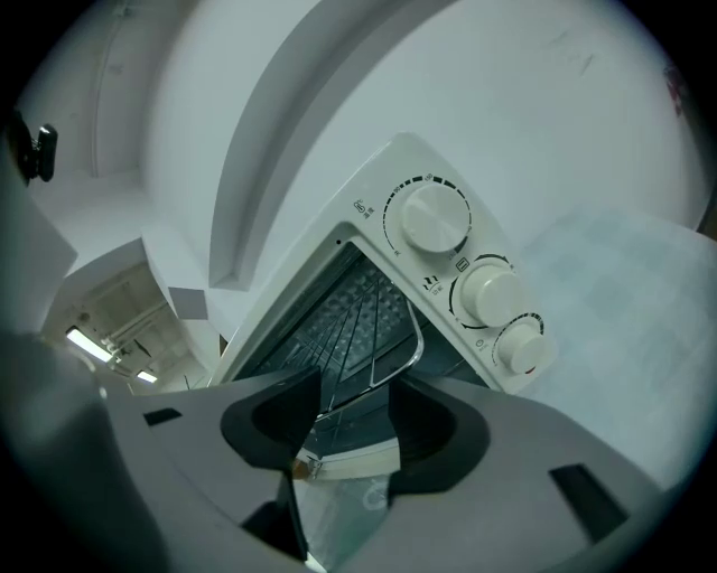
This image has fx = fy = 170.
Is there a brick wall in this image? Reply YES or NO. NO
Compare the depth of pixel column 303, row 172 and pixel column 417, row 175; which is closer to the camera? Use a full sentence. Out of pixel column 303, row 172 and pixel column 417, row 175, closest to the camera is pixel column 417, row 175.
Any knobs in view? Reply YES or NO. YES
